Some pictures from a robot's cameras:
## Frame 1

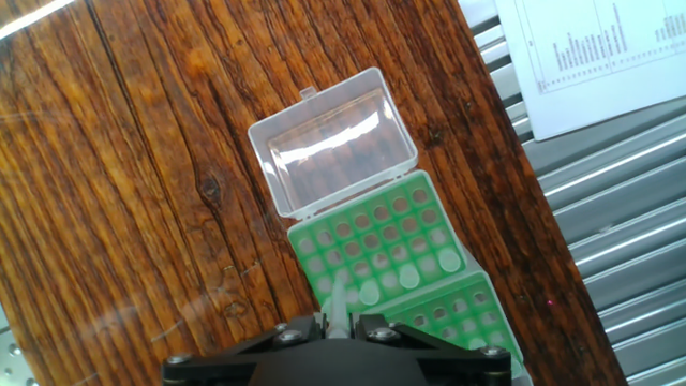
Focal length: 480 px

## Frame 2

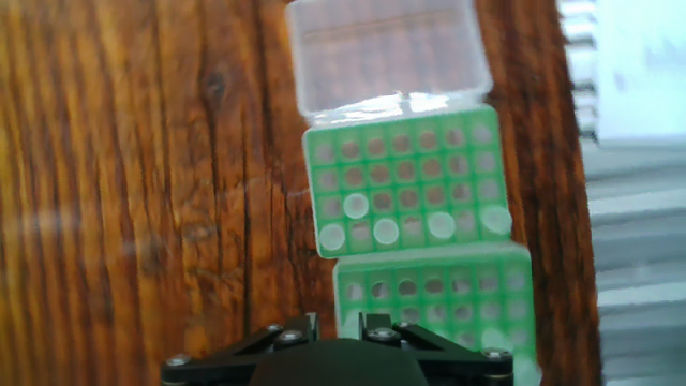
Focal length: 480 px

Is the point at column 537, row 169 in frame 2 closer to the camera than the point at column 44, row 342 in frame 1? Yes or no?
yes
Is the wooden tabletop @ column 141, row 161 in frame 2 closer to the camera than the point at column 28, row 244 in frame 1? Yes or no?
yes
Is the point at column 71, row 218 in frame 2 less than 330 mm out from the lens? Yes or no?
no
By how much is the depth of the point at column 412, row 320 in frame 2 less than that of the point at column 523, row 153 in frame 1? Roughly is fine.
197 mm
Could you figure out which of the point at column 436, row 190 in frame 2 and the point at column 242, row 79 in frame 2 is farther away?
the point at column 242, row 79 in frame 2
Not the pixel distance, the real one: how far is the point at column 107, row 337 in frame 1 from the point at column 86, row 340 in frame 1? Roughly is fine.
27 mm
